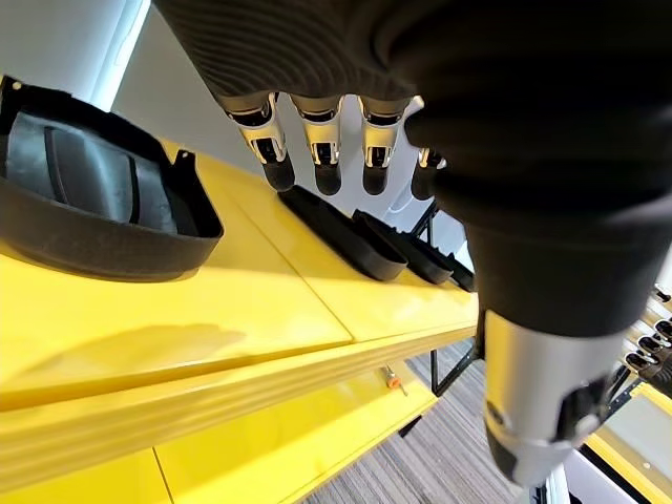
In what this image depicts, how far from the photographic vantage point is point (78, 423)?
0.438 ft

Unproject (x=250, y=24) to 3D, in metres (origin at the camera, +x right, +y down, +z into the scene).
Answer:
(-0.021, -0.054, 0.073)

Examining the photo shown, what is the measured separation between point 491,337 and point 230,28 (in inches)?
3.53

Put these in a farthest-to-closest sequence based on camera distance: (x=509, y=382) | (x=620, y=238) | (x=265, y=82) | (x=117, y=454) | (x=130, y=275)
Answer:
(x=130, y=275)
(x=117, y=454)
(x=265, y=82)
(x=509, y=382)
(x=620, y=238)

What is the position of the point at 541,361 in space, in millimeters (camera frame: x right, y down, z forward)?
(38, 18, 64)

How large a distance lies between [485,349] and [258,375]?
158mm

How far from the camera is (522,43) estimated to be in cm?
4.4

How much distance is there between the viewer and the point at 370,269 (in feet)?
1.600

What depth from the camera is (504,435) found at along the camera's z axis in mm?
70

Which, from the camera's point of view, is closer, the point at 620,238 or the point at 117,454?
the point at 620,238

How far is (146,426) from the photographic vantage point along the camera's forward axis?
15.8cm

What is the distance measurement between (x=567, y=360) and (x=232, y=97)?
114mm

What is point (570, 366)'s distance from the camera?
0.202ft

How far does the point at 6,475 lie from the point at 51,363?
0.139 feet

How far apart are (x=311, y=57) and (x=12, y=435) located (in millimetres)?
162

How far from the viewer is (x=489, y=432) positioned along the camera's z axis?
0.245 feet

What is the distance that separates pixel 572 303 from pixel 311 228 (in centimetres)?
49.4

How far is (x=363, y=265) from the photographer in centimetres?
48.8

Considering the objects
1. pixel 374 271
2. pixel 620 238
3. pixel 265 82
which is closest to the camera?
pixel 620 238

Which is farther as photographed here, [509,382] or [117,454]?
[117,454]

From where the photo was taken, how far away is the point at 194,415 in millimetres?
177

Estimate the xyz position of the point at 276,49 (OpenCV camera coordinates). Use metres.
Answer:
(-0.015, -0.051, 0.076)
